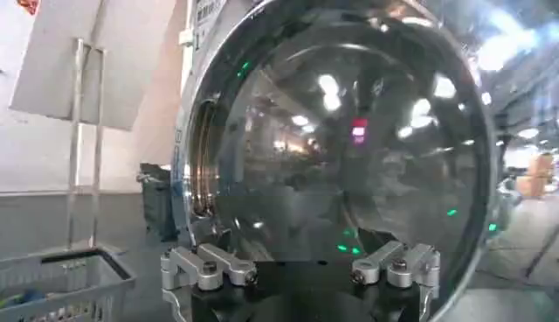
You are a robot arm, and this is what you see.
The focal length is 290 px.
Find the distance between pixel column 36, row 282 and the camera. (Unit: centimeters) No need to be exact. 83 centimeters.
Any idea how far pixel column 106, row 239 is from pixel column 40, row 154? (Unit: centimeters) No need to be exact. 200 centimeters.
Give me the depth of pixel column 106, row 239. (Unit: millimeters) 1745 millimeters.
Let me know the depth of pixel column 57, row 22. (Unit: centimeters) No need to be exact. 118 centimeters.
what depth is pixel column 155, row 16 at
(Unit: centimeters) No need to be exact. 146 centimeters.
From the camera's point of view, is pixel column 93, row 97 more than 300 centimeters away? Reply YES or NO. NO.
